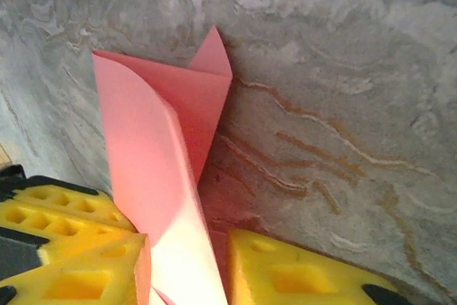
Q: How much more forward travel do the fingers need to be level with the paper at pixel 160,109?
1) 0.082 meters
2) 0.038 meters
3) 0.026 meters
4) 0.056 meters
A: 2)
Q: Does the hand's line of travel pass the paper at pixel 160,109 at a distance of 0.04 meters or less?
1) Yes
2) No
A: 1)
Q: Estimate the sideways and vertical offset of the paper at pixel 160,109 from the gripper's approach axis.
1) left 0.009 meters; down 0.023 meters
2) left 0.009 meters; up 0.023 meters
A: 2)
